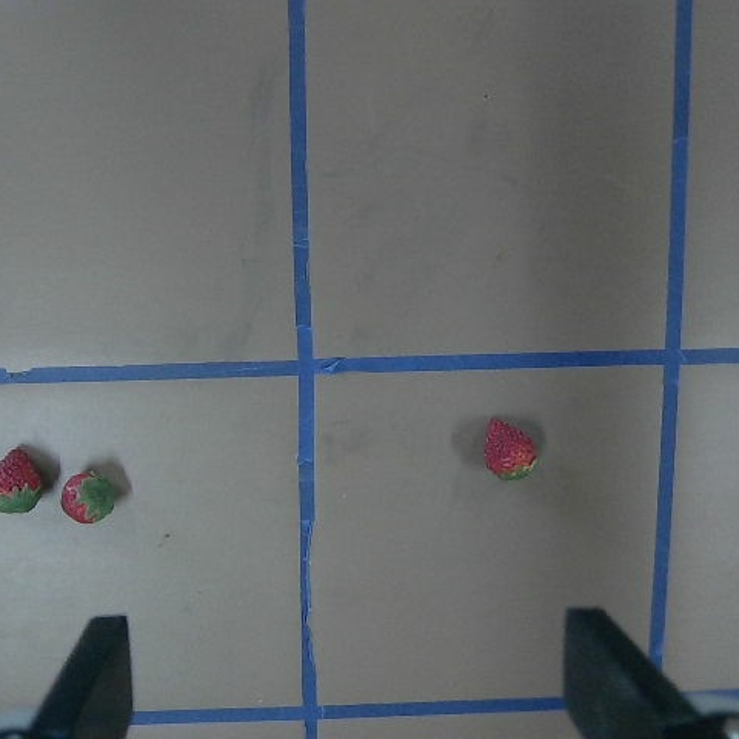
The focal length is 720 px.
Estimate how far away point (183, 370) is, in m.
0.456
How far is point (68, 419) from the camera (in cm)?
45.9
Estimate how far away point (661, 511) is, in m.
0.474
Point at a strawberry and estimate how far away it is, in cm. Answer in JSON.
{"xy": [510, 450], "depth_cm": 43.8}
